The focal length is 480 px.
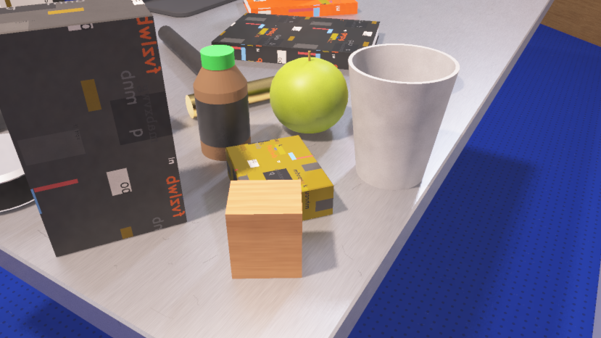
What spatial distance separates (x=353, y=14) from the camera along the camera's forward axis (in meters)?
0.887

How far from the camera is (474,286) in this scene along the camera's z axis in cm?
137.2

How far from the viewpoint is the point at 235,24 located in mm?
760

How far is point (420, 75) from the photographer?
0.433 meters

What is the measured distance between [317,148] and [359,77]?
0.124 meters

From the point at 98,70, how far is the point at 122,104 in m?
0.027

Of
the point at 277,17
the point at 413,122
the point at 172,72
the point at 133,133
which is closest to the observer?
the point at 133,133

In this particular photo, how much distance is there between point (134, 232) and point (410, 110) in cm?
23.4

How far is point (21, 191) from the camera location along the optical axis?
1.299 feet

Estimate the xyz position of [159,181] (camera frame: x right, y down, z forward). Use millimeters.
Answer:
(-106, 9, 359)

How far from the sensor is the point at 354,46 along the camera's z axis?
673 mm

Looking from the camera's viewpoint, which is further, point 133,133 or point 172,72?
point 172,72

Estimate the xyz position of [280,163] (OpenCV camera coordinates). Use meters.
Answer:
(-0.017, -0.005, 0.407)

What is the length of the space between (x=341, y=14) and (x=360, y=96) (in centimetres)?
54.8

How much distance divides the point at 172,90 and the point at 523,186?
1541 millimetres

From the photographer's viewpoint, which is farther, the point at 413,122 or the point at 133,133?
the point at 413,122

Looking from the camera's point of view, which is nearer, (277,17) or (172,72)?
(172,72)

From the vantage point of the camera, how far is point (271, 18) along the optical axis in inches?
30.93

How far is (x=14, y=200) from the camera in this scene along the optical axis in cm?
39.5

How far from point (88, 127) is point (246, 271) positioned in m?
0.144

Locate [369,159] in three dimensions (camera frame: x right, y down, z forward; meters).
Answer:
(0.060, -0.008, 0.417)

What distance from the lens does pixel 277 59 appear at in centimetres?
68.0

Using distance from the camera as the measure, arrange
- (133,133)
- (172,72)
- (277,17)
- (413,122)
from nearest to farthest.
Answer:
(133,133), (413,122), (172,72), (277,17)
